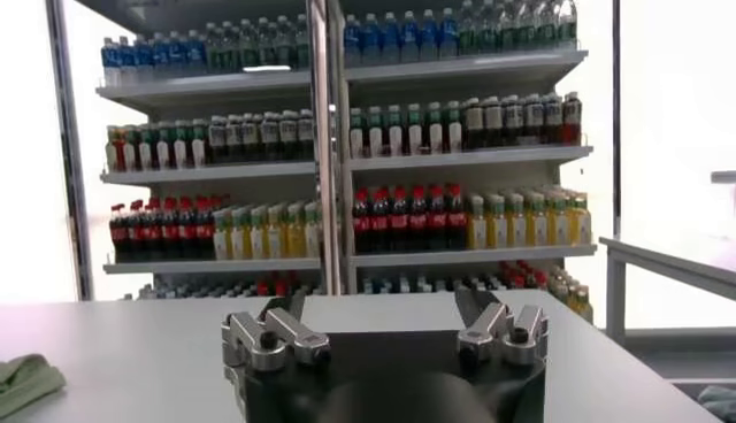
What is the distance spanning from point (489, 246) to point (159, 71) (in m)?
1.45

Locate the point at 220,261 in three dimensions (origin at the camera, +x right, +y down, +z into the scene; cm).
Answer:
(-58.1, 17.3, 145.3)

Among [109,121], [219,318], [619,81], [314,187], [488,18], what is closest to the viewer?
[219,318]

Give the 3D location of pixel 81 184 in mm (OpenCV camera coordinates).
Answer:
(-1655, -180, 2146)

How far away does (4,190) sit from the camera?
2.18 metres

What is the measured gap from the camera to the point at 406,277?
158.4 cm

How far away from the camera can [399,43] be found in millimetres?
1429

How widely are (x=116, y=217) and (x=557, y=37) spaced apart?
1.81m

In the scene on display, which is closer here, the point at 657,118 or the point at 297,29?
the point at 297,29

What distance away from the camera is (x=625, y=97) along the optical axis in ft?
5.99

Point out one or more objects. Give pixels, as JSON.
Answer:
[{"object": "shirt", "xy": [23, 381]}]

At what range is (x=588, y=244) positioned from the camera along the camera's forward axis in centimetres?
135.9

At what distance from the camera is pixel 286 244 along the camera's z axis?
145.8 cm

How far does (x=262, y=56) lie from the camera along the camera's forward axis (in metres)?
1.45

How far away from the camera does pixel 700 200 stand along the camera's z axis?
1866 mm

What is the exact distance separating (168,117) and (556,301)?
72.19 inches

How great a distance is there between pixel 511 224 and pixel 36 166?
2.56m

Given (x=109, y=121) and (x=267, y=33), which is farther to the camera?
(x=109, y=121)
